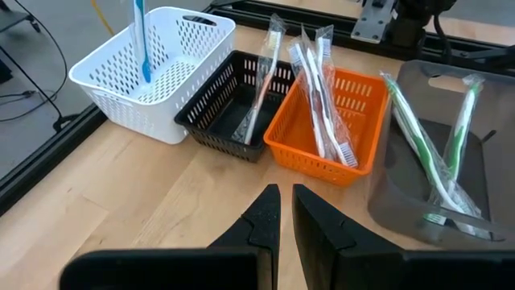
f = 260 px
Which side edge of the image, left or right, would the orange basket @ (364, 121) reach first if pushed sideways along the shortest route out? right
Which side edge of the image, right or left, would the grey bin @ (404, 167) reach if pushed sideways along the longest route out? left
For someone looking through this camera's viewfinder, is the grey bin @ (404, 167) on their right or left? right
